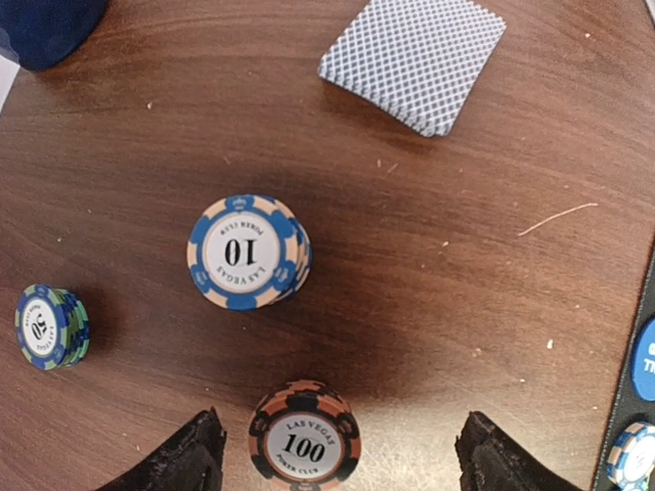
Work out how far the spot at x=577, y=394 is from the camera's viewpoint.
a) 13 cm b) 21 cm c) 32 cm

a) 13 cm

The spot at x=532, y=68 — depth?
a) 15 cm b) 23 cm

a) 15 cm

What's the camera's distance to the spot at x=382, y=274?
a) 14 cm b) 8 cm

a) 14 cm

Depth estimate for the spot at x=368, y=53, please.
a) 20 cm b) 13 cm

b) 13 cm

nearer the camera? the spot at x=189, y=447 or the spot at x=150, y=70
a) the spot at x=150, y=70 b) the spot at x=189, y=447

b) the spot at x=189, y=447

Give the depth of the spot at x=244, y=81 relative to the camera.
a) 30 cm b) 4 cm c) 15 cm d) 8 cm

c) 15 cm

